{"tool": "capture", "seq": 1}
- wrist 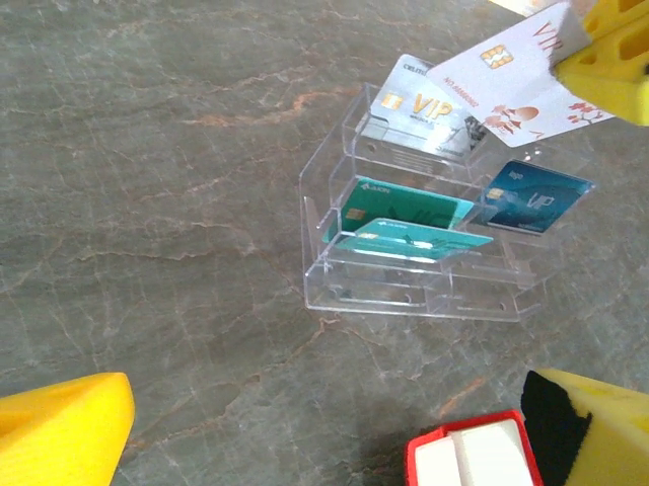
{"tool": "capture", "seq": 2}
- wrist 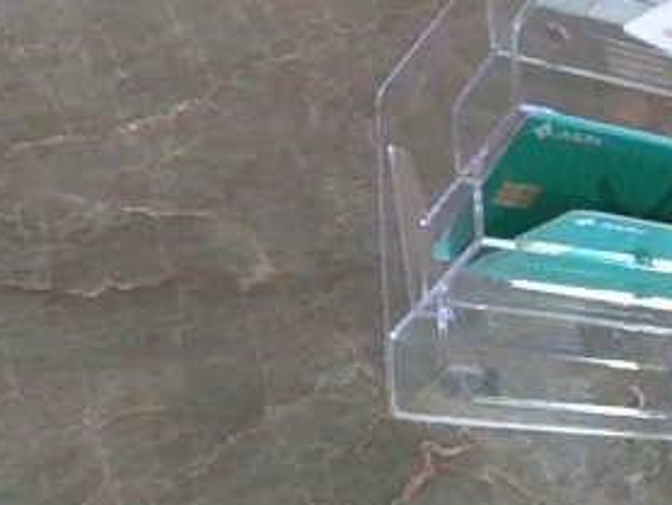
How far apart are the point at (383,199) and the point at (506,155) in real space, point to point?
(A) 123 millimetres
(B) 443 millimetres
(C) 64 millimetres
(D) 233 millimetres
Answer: (C) 64 millimetres
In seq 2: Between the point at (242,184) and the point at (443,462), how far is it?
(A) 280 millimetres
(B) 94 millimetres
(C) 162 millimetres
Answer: (B) 94 millimetres
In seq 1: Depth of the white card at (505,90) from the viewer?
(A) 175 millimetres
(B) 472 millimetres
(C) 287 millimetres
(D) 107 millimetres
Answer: (A) 175 millimetres
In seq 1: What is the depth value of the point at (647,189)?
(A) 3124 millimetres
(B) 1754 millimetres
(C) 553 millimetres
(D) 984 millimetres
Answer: (C) 553 millimetres
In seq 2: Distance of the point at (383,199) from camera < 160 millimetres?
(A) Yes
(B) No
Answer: (B) No
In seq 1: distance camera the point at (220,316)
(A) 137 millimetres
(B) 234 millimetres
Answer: (B) 234 millimetres
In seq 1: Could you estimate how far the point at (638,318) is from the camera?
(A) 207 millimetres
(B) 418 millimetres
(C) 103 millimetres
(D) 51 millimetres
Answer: (B) 418 millimetres
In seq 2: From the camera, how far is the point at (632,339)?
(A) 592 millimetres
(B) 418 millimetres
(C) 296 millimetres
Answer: (C) 296 millimetres
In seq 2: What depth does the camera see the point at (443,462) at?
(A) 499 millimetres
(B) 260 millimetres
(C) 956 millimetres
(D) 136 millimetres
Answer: (B) 260 millimetres
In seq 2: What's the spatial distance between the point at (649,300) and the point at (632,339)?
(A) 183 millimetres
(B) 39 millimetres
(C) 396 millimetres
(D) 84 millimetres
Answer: (B) 39 millimetres
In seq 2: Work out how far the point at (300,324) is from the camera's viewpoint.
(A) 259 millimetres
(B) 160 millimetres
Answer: (A) 259 millimetres
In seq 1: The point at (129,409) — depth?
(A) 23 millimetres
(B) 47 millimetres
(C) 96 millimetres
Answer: (C) 96 millimetres
